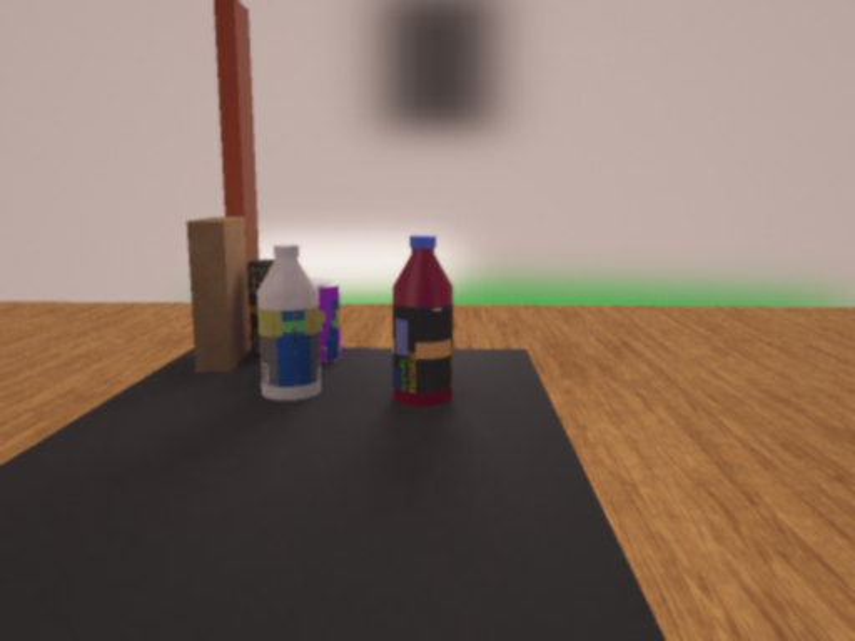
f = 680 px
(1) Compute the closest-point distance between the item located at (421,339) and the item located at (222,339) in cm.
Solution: 24 centimeters
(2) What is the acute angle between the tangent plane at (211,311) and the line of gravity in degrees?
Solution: 0°
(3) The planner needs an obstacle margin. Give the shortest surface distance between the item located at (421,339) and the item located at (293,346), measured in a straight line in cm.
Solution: 9 centimeters
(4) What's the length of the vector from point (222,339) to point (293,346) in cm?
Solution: 17 centimeters
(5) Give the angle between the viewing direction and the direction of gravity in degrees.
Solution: 79°
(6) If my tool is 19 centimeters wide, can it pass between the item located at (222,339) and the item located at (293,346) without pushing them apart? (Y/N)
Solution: N
